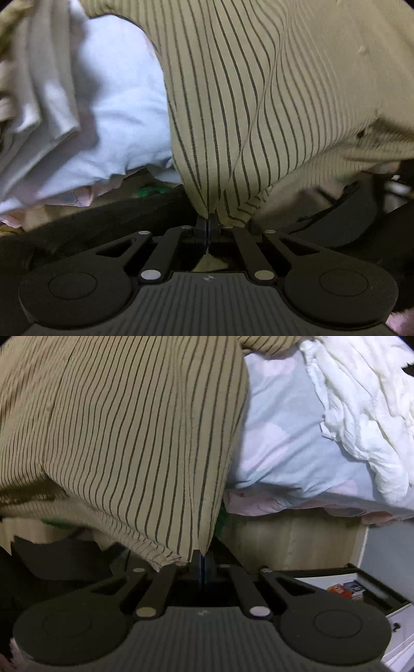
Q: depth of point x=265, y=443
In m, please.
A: Around 0.22 meters
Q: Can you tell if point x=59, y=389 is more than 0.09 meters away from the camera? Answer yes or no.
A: Yes
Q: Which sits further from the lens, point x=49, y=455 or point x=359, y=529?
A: Point x=359, y=529
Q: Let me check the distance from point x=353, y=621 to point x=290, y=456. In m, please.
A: Around 0.22 meters
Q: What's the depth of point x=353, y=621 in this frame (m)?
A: Around 0.04 meters
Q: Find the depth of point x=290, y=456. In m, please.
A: Around 0.23 meters
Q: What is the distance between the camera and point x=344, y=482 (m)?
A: Around 0.23 meters
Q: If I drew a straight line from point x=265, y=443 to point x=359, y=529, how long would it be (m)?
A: Around 0.84 meters
